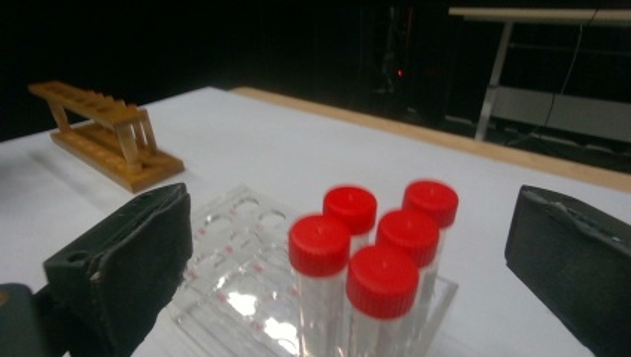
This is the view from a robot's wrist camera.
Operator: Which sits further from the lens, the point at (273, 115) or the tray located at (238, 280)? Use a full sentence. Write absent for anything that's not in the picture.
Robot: Depth comparison of the tray located at (238, 280) and the point at (273, 115): the farther is the point at (273, 115).
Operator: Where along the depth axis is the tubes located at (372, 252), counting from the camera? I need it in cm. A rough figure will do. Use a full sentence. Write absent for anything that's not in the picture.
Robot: The photo places the tubes located at (372, 252) at a depth of 10 centimeters.
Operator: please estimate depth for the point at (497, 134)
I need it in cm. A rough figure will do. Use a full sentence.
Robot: As far as I can tell, the point at (497, 134) is 192 centimeters from the camera.
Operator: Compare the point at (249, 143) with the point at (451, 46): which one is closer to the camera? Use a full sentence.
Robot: Of the point at (249, 143) and the point at (451, 46), the shallower in depth is the point at (249, 143).
